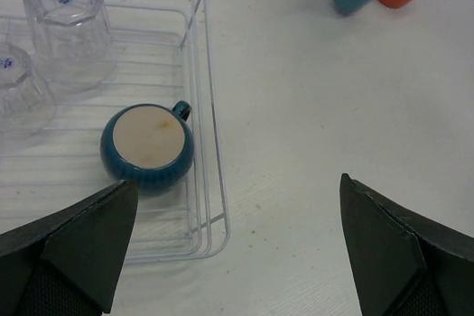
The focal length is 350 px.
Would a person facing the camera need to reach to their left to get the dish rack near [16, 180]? no
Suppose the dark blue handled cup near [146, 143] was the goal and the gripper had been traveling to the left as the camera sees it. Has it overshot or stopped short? stopped short
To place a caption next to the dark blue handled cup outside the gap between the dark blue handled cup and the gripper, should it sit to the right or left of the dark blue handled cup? left
